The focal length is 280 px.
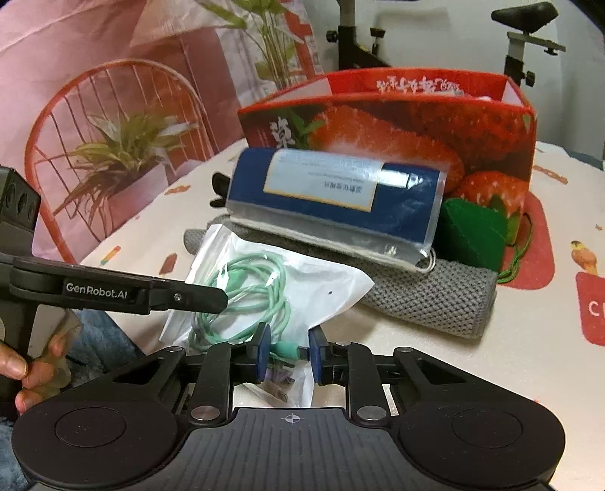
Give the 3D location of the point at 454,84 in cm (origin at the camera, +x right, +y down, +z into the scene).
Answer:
(23.4, -25.5, 28.8)

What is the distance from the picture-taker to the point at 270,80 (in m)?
0.659

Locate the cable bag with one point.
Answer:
(303, 287)

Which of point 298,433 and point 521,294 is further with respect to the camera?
point 521,294

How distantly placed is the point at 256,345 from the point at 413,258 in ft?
0.382

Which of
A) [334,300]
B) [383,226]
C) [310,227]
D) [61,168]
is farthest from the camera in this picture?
[61,168]

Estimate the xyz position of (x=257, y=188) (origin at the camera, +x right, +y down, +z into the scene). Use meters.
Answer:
(-0.026, -0.063, 0.226)

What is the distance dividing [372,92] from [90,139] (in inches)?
19.25

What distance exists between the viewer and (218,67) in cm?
53.2

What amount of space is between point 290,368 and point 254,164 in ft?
0.553

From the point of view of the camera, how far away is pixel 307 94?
376mm

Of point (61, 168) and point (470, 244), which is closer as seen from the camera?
point (470, 244)

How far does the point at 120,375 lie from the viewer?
66 mm

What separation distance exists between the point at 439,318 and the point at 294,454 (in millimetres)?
146

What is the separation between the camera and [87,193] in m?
0.406

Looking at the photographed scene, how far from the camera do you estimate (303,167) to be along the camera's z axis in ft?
0.670

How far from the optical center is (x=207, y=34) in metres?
0.470

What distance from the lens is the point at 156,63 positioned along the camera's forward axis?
41.7cm
